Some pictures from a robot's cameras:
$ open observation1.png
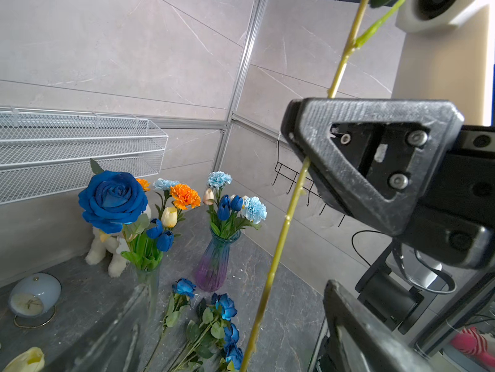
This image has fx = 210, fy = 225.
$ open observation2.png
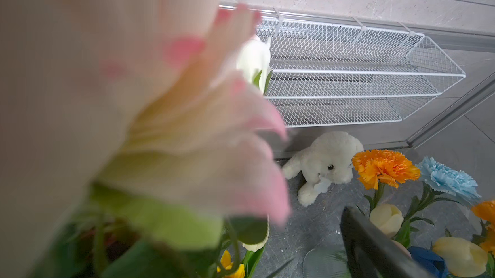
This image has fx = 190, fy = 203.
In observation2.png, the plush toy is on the right.
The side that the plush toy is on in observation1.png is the left.
